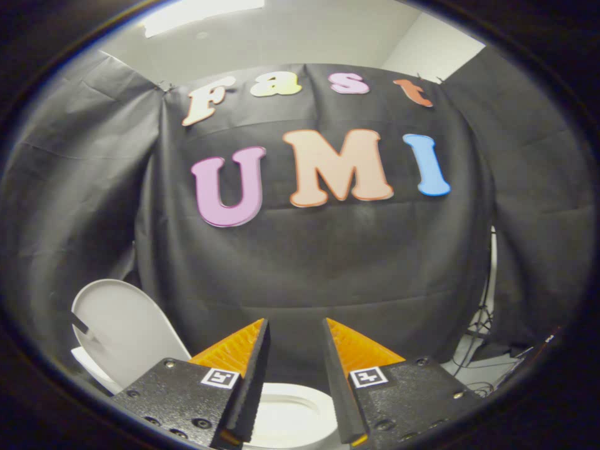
<question>Depth to point column 185, row 167, please. (Unit: inches) Number only.</question>
<answer>26.7</answer>
<question>What's the as-the-crow-flies distance from point column 270, row 214 to point column 374, row 306 in inches? Number only.</question>
<answer>19.1</answer>
<question>In this photo, does point column 270, row 214 lie less than 20 in from the point the shot was taken from? Write 1 for yes and 0 for no.</question>
<answer>0</answer>
<question>How far from the camera would you say point column 277, row 270 is in inches? Number only.</question>
<answer>23.8</answer>
